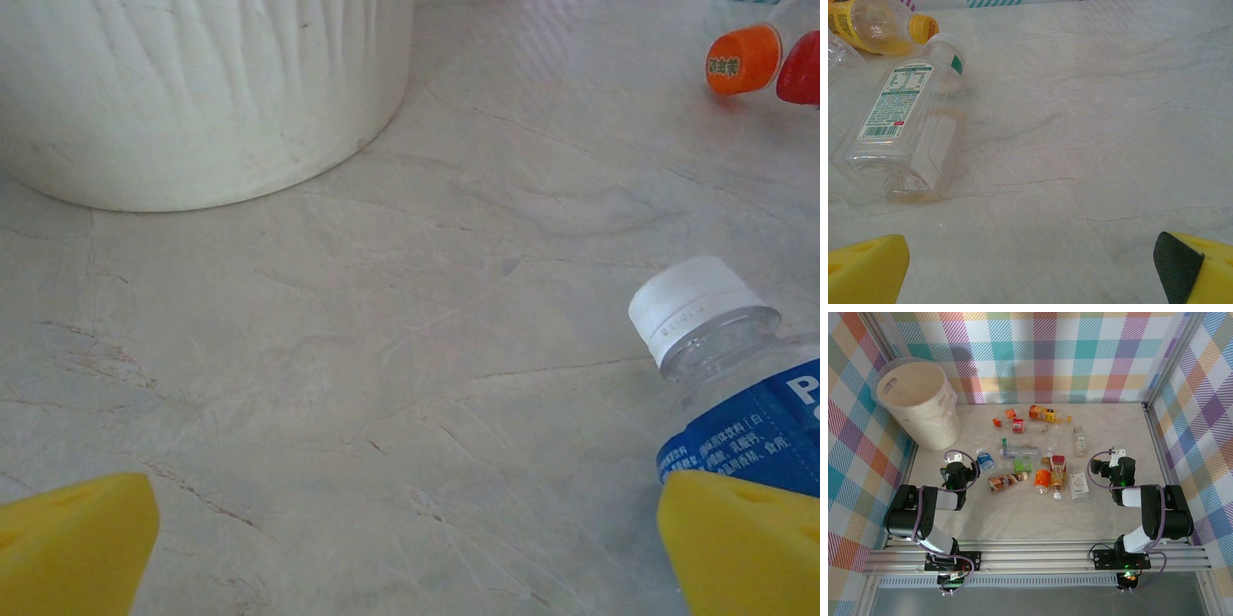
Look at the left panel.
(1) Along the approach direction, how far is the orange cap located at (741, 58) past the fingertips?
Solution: 20.4 cm
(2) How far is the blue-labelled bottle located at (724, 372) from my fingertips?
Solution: 8.5 cm
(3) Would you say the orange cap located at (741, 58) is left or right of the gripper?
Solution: right
